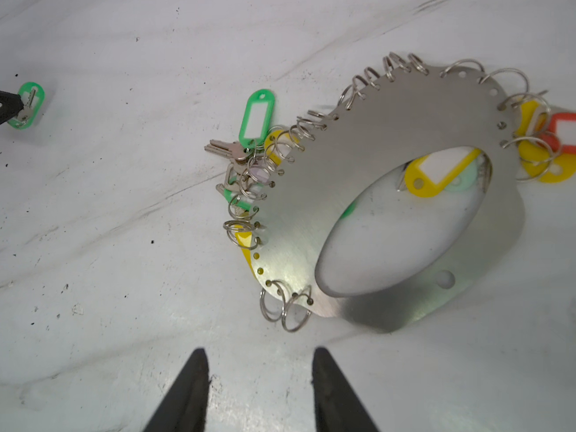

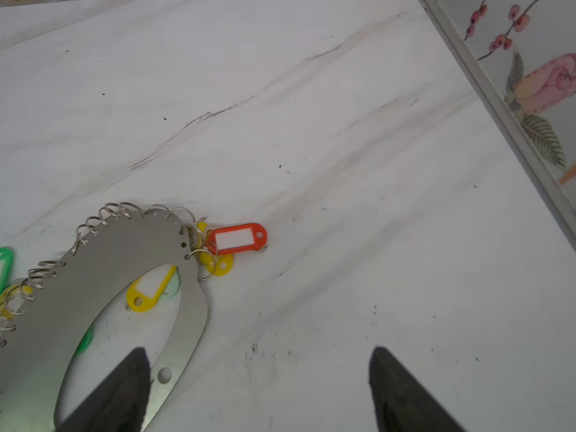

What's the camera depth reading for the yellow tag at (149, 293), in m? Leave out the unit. 0.221
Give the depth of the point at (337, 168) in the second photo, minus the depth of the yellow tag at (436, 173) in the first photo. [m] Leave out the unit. 0.096
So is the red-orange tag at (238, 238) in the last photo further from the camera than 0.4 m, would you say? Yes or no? No.
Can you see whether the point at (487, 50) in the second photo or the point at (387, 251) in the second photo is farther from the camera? point at (487, 50) in the second photo
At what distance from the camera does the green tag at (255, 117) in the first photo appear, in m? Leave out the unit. 0.222
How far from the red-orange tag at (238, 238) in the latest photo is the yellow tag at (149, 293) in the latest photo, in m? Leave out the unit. 0.078
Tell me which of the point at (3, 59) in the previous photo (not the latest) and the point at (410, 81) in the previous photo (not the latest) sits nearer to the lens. point at (410, 81) in the previous photo (not the latest)
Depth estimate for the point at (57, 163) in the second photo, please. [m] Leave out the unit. 0.257
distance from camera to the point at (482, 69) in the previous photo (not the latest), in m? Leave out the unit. 0.179
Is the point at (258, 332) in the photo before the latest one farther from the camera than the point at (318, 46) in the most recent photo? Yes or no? No.
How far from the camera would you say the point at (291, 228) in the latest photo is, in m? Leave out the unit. 0.253
